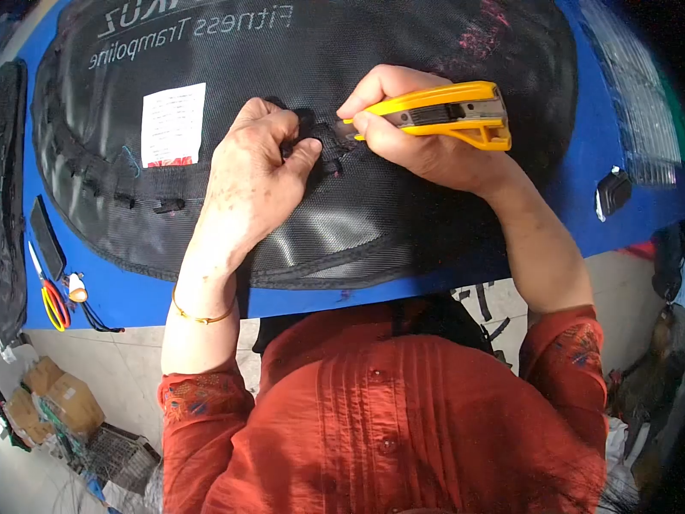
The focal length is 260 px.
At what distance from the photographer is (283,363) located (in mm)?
334

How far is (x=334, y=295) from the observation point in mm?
273

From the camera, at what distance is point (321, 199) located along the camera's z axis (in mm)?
242

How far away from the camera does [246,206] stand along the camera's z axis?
163 millimetres

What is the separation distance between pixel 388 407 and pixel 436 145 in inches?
7.76

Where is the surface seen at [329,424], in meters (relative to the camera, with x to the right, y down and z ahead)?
(-0.007, 0.127, 0.169)

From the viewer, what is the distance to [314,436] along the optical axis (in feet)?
0.54

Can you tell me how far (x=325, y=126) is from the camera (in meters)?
0.22

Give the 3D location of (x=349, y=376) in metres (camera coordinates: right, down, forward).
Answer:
(0.007, 0.099, 0.202)

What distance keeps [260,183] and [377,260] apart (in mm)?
147

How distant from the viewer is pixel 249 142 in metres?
0.16

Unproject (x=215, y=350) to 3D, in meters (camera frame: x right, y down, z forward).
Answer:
(-0.134, 0.101, 0.244)

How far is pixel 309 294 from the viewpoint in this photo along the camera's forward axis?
0.899 ft

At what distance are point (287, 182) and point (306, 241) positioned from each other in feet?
0.28

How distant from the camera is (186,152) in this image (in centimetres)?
21.7

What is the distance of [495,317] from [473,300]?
17.1 cm
